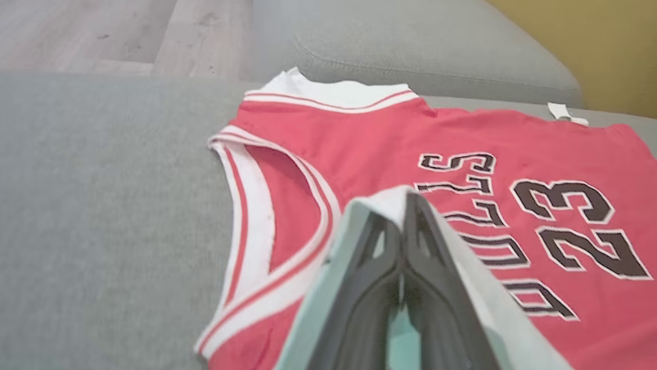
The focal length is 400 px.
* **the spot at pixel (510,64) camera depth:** 63.2cm.
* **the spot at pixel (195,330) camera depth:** 19.1cm.
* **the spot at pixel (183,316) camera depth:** 19.6cm.
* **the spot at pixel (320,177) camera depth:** 26.6cm.
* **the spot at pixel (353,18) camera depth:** 63.1cm.
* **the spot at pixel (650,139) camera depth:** 44.0cm.
